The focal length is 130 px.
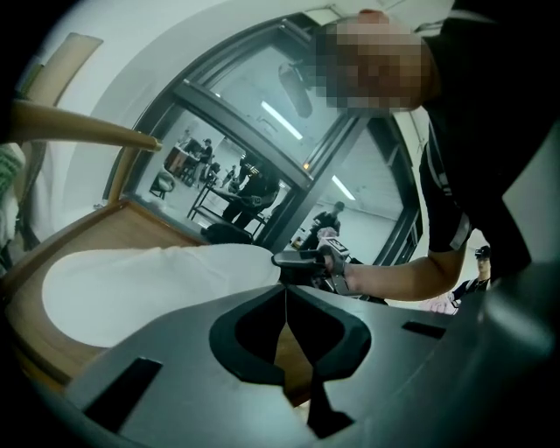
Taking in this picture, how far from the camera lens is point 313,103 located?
0.722 meters

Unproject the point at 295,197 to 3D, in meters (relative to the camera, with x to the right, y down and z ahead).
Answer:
(0.077, -0.163, 0.776)

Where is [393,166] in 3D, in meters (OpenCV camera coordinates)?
(1.417, -0.741, 1.308)

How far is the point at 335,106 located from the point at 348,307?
1.244 meters

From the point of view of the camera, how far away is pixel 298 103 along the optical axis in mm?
696

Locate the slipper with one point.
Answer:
(149, 284)

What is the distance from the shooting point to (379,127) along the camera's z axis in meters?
1.054

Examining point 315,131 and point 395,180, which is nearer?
point 315,131

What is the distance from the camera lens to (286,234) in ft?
2.425

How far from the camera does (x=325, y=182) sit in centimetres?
72.5

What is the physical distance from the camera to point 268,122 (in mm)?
674

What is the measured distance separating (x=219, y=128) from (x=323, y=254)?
2.385ft

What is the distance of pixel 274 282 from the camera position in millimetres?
210

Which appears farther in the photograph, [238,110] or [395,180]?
[395,180]

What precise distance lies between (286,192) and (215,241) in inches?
22.59

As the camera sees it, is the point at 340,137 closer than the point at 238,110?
No

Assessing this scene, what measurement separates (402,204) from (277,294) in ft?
7.871

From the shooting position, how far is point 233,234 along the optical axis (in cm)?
90.3
